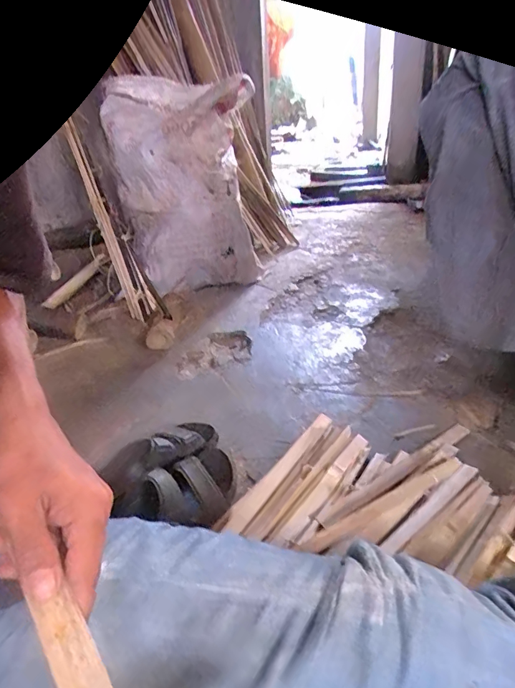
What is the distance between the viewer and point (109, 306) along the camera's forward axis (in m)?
1.455

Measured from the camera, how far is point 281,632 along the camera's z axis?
29.8cm

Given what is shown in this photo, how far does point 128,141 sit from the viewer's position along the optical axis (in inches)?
51.87

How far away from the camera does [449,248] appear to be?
0.756 m

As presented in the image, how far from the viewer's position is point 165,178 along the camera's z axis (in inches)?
51.28

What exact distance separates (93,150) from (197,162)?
347mm

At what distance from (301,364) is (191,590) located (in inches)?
30.58

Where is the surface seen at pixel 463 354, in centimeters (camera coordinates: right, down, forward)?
(47.7, 2.5, 100.3)

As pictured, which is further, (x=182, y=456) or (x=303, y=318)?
(x=303, y=318)

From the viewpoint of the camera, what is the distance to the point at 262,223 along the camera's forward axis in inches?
79.82

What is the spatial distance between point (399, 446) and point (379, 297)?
0.741 metres

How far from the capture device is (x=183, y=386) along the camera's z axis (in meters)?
1.002

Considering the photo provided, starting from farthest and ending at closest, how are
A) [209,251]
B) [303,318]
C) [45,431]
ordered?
[209,251], [303,318], [45,431]

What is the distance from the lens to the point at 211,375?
3.401 feet

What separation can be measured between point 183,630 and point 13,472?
155 millimetres

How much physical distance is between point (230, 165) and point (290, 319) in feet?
1.837

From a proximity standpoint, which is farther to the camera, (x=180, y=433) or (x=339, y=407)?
(x=339, y=407)

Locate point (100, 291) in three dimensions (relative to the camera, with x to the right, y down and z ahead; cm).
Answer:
(-54.5, -18.2, 150.0)

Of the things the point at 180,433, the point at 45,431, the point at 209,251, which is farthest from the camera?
the point at 209,251

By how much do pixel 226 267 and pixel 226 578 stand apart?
1287 mm

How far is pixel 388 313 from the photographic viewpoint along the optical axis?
1.279 meters

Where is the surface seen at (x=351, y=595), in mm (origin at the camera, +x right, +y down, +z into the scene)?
(67, 179, 309)

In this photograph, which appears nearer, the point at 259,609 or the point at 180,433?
the point at 259,609
